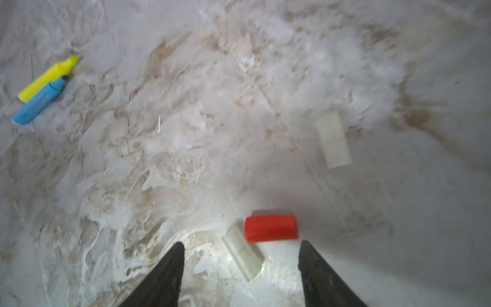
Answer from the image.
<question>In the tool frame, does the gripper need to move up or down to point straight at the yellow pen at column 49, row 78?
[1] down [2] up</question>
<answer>[2]</answer>
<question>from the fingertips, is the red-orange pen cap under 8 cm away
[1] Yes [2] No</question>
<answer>[1]</answer>
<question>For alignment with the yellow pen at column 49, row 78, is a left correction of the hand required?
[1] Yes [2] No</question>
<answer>[1]</answer>
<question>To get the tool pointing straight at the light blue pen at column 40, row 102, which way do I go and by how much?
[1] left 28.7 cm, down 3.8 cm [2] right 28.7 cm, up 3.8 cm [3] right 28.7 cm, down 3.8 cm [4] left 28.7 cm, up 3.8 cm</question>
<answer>[4]</answer>
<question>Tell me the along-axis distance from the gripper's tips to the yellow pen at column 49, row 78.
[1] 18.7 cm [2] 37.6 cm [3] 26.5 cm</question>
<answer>[1]</answer>
